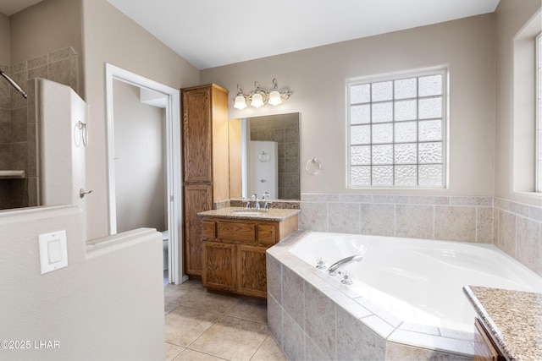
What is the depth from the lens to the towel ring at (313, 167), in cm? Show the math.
Edge pixels: (313, 157), (313, 175)
Actual span parallel to the image plane ≈ 19.1 cm
Span in the image = 175 − 157 = 18 px
Focal length ≈ 270 px
Distance = focal length × actual span ÷ span in the image = 270 × 19.1 ÷ 18 = 286.5 cm
